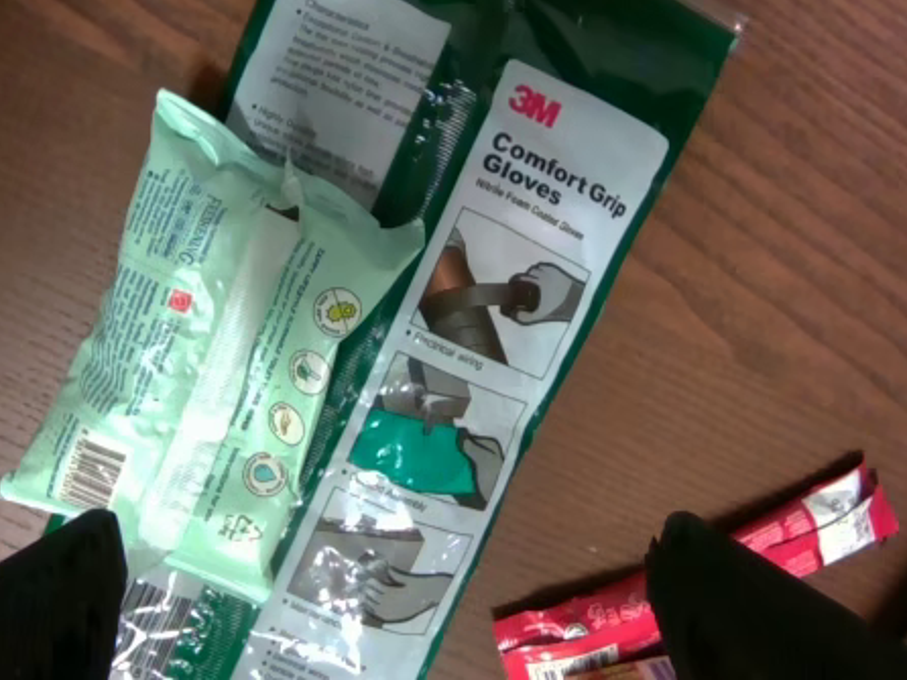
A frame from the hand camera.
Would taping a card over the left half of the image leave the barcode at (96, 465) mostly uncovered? no
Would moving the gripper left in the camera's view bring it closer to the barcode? yes
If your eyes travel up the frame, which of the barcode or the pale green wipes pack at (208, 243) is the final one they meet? the pale green wipes pack
